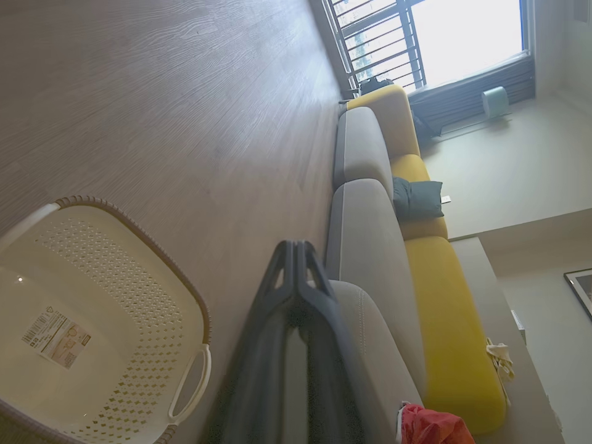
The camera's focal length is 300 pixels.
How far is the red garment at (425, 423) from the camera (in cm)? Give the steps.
Real size ≈ 12.5 cm
Endpoints: (401, 423), (464, 423)
Size in pixels = 464 − 401 = 63 px
Depth = focal length × real size ÷ size in pixels = 300 × 12.5 ÷ 63 = 59.5 cm
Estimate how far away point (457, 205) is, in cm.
245.9
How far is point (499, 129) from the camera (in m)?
2.968
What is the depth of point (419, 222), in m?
2.055
